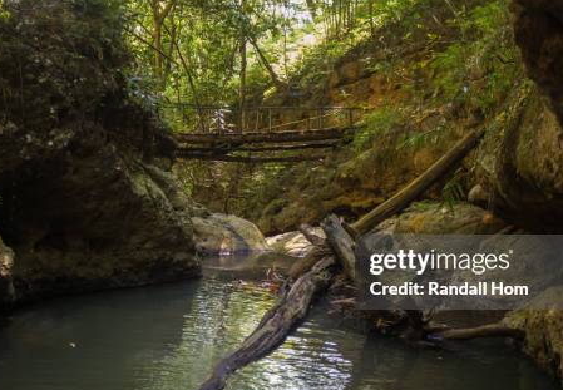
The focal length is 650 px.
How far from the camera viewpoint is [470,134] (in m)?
6.82

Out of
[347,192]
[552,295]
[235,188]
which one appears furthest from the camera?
[235,188]

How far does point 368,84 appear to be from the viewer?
63.0ft

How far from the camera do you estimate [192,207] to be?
15.7 m

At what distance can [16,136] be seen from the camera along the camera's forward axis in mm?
7283

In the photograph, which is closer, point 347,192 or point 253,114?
point 347,192

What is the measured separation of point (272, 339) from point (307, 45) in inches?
776

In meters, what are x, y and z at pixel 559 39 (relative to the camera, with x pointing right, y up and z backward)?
(1.24, 0.69, -2.86)

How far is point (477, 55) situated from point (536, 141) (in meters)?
2.40

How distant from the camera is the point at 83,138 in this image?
8263 millimetres

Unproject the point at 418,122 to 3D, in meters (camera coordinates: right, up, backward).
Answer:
(2.01, 1.07, -9.52)

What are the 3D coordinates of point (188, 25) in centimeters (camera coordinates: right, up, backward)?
(-274, 500, -1907)

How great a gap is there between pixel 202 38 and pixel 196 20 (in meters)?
0.73

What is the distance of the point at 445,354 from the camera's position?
6163 millimetres

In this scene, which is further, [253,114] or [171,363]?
[253,114]

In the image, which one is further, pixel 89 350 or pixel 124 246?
pixel 124 246

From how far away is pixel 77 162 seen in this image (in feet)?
27.0

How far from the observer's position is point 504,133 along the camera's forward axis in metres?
4.96

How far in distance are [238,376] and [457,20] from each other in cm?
570

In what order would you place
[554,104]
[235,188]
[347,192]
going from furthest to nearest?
[235,188], [347,192], [554,104]

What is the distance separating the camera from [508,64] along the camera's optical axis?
227 inches

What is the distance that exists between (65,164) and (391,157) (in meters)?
8.34

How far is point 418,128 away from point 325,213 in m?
7.12
